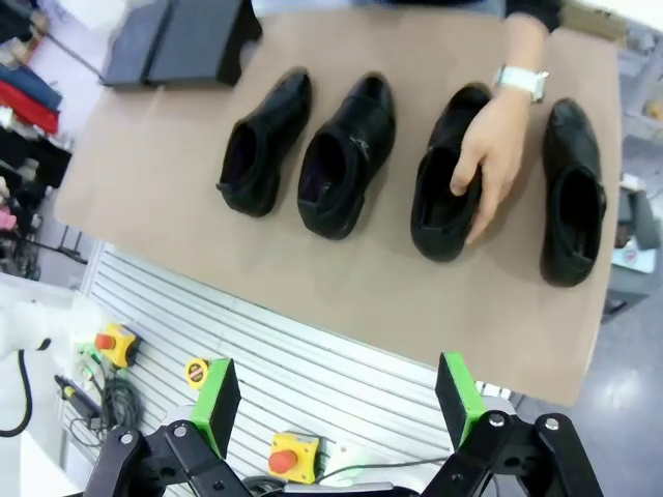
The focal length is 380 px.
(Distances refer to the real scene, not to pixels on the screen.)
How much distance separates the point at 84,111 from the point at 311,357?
310.1 centimetres

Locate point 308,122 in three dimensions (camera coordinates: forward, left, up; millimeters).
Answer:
(599, 41, 218)

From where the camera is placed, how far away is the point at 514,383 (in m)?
0.420

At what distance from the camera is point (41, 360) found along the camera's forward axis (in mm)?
987

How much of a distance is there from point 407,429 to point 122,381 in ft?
2.145

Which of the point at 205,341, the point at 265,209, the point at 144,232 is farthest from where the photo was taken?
the point at 205,341

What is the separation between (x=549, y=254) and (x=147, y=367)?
81.9cm

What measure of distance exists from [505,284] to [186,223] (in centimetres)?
52.2

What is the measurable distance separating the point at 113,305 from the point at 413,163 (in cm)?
79.0

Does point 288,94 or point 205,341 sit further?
point 205,341

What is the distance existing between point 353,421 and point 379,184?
39.3cm

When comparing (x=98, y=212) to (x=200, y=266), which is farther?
(x=98, y=212)

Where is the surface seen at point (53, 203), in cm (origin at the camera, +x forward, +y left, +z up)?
(243.5, 225.6, 40.9)

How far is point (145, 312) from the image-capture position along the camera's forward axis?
0.802 metres

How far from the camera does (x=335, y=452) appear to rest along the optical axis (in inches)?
23.17

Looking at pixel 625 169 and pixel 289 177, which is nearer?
pixel 289 177

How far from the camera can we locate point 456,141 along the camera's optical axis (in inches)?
17.23

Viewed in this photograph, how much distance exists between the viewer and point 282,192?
585mm

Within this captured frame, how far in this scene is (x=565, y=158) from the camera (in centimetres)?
39.8

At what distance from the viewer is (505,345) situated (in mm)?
434

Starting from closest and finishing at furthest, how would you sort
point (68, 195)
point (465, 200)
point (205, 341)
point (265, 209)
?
point (465, 200), point (265, 209), point (205, 341), point (68, 195)

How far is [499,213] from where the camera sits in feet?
1.544

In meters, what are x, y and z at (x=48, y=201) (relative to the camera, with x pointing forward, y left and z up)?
(2.484, 2.369, 0.439)
